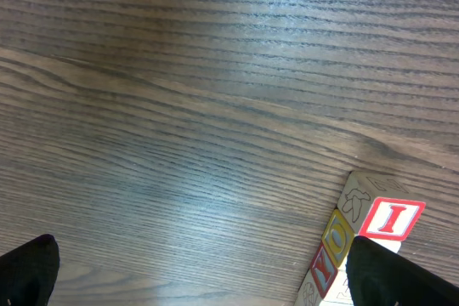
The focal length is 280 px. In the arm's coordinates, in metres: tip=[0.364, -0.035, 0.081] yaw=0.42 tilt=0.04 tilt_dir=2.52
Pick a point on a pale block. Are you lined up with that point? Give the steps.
Pale block: pixel (380, 207)
Spot straight below the gripper: (200, 149)
Gap right in the image ≈ 0.103 m
Gap up in the image ≈ -0.022 m
Image right, in the arm's axes = (cos(yaw), sin(yaw)) = (cos(0.42), sin(0.42)) = (0.913, 0.408)
Image up, in the arm's axes = (-sin(yaw), cos(yaw)) = (-0.408, 0.913)
Move = gap right × image right + gap up × image up = 0.103 × (0.913, 0.408) + (-0.022) × (-0.408, 0.913) = (0.103, 0.022) m
Target = tip + move = (0.364, -0.035) + (0.103, 0.022) = (0.467, -0.013) m
Distance to move = √(0.103² + 0.022²) = 0.105 m
Lined up (within 0.02 m)? 0.105 ≥ 0.02, so no
